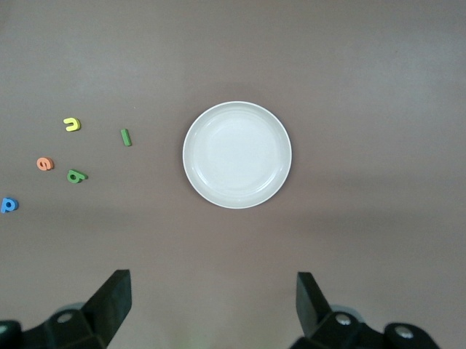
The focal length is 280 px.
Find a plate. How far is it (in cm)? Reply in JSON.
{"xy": [237, 147], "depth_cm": 53.1}
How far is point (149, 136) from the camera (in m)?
0.533
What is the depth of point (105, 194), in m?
0.559
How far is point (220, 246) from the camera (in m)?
0.579
